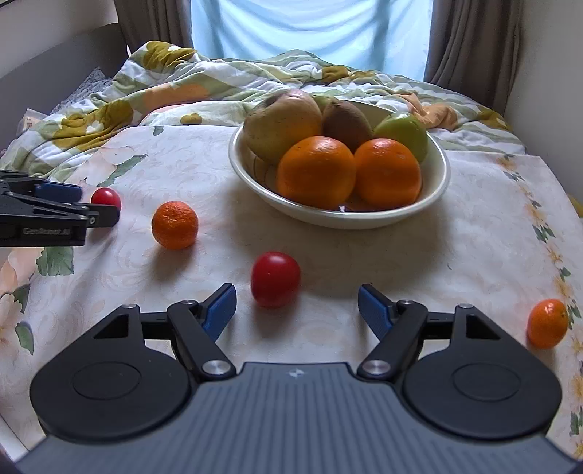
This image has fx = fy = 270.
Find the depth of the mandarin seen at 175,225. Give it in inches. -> approx. 6.7 inches
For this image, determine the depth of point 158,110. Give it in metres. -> approx. 0.703 metres
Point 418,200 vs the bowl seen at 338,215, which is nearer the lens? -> the bowl seen at 338,215
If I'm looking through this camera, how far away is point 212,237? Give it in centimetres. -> approx. 19.3 centimetres
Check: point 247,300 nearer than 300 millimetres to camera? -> yes
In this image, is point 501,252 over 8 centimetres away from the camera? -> yes
